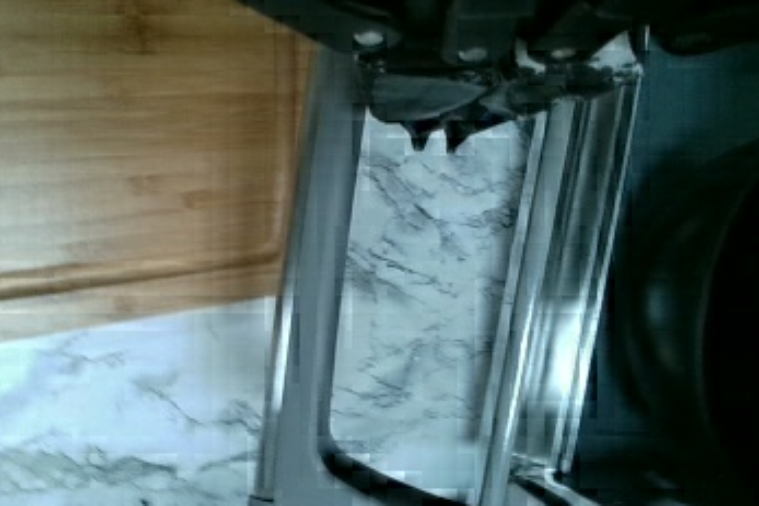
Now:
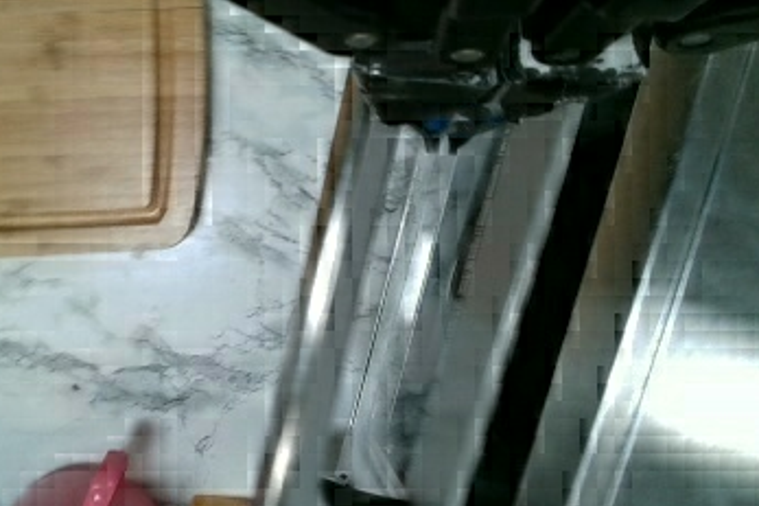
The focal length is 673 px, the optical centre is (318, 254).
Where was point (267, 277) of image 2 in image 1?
[382, 317]
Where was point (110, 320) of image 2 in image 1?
[191, 401]
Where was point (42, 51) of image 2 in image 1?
[123, 26]
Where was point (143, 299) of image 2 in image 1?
[235, 365]
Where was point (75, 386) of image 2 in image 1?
[143, 501]
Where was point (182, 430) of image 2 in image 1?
out of view
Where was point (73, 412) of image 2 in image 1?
out of view
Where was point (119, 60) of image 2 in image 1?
[228, 41]
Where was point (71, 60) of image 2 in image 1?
[164, 40]
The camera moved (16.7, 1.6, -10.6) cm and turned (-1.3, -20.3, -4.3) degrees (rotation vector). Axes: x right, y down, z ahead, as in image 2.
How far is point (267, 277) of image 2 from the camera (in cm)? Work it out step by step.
Same point in image 1: (382, 317)
Lens distortion: small
Without the rotation = (382, 317) rotated by (1.3, 20.3, 4.3) degrees = (637, 322)
Shift in x = 637 − 267 = 370 px
Pixels from centre = 637 − 318 = 319 px
Depth = (focal length × move right − pixels from centre × move ahead) / shift = (673 × 16.7 − 319 × (-10.6)) / 370 = (11239.1 − (-3381.4)) / 370 = 14620.5 / 370 = 39.5 cm
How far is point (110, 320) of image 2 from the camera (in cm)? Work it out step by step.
Same point in image 1: (191, 401)
Lens distortion: small
Without the rotation = (191, 401) rotated by (1.3, 20.3, 4.3) degrees = (422, 383)
Shift in x = 422 − 110 = 312 px
Pixels from centre = 422 − 318 = 104 px
Depth = (focal length × move right − pixels from centre × move ahead) / shift = (673 × 16.7 − 104 × (-10.6)) / 312 = (11239.1 − (-1102.4)) / 312 = 12341.5 / 312 = 39.6 cm
